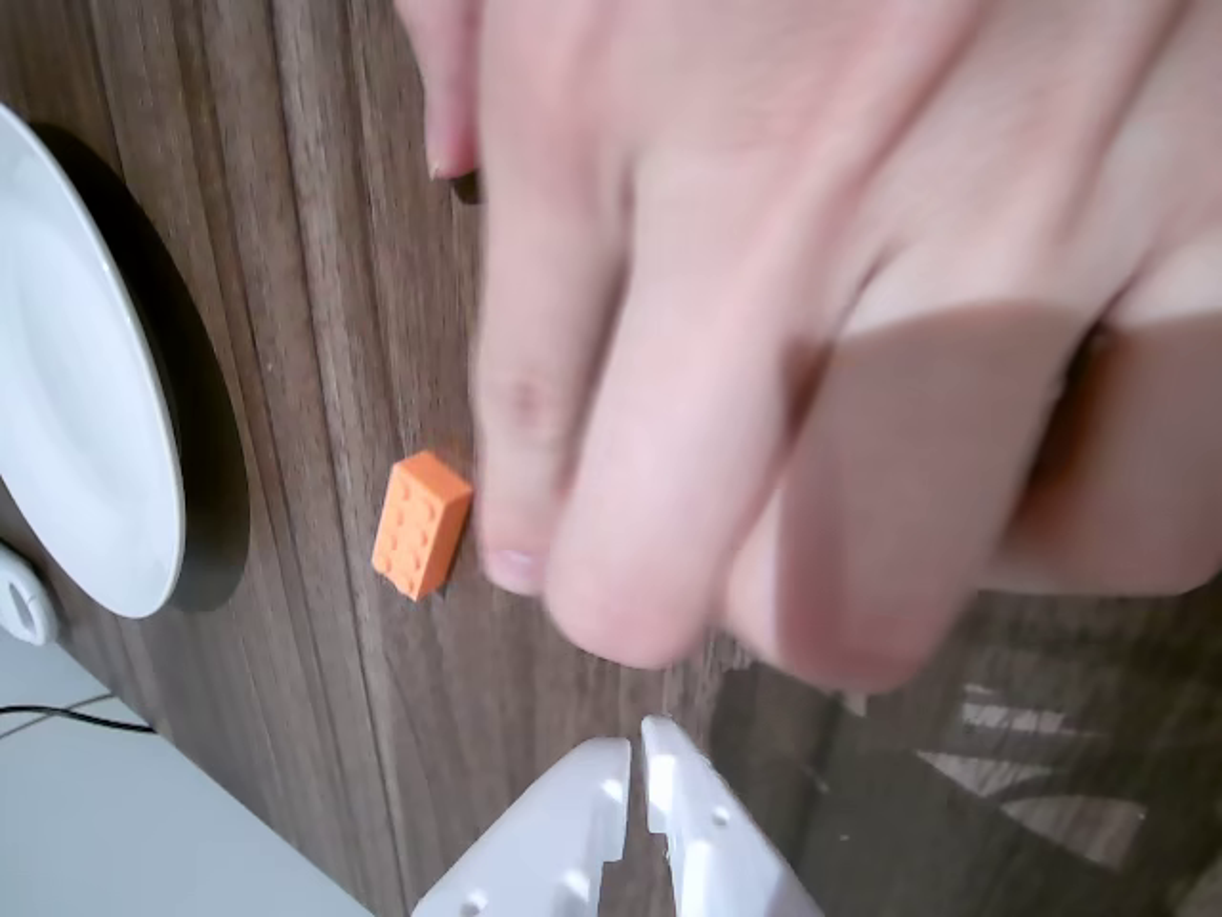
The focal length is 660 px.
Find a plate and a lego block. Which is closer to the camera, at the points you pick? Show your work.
Plate: pixel (77, 402), depth ~ 27.0 cm
Lego block: pixel (422, 526), depth ~ 15.7 cm
Compare the depths: 15.7 < 27.0
Closer to the camera: lego block
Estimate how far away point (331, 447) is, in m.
0.186
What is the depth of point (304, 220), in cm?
16.1
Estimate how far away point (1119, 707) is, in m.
0.093
